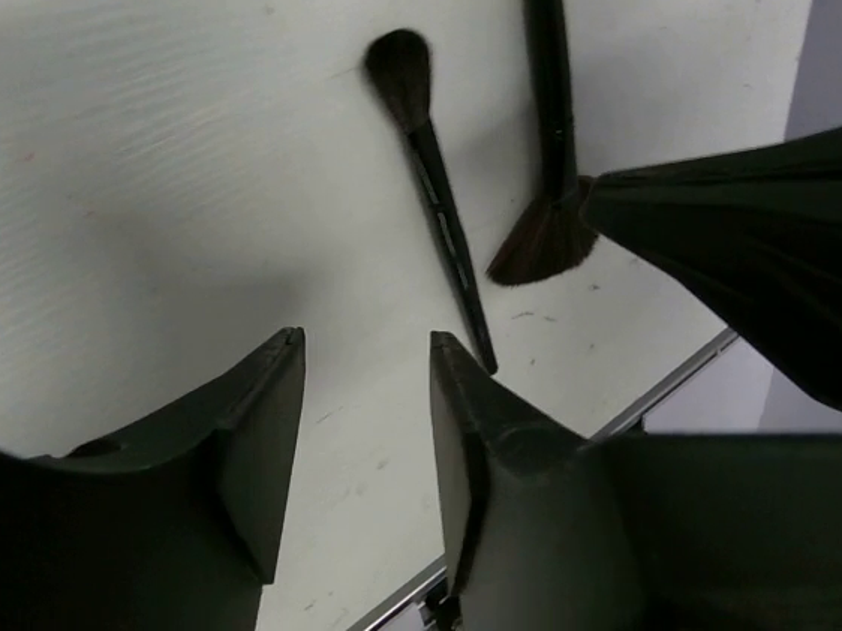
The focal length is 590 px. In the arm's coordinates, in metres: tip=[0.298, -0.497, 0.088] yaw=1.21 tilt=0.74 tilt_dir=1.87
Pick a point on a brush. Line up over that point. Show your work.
Brush: at (399, 57)
Going straight down, the gripper lands at: (255, 255)
Error right in the image ≈ 0.052 m
Error up in the image ≈ 0.060 m
Image right, in the arm's axes = (cos(yaw), sin(yaw)) = (cos(1.21), sin(1.21)) = (0.353, 0.936)
Image up, in the arm's axes = (-sin(yaw), cos(yaw)) = (-0.936, 0.353)
Move = error right · image right + error up · image up = 0.052 · (0.353, 0.936) + 0.060 · (-0.936, 0.353) = (-0.038, 0.070) m
Goal = tip + move = (0.298, -0.497) + (-0.038, 0.070) = (0.260, -0.427) m
Distance to move = √((-0.038)² + 0.070²) = 0.080 m
Already lined up (within 0.02 m)? 0.080 ≥ 0.02, so no
